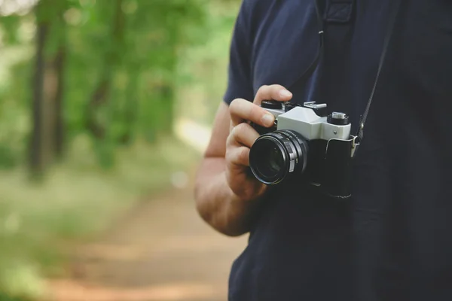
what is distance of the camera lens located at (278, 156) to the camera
Looks like 96.2 centimeters.
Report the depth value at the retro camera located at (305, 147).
The retro camera located at (305, 147) sits about 96.7 centimeters away.
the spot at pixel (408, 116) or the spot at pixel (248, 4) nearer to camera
The spot at pixel (408, 116) is closer.
